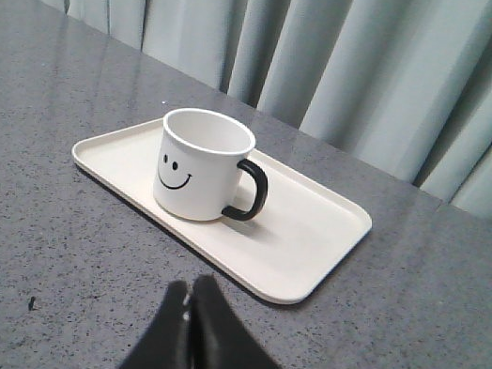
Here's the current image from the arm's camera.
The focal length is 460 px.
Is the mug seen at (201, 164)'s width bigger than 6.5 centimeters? yep
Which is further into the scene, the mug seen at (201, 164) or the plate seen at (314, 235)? the plate
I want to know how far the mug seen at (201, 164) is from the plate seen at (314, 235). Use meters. roughly 0.159 meters
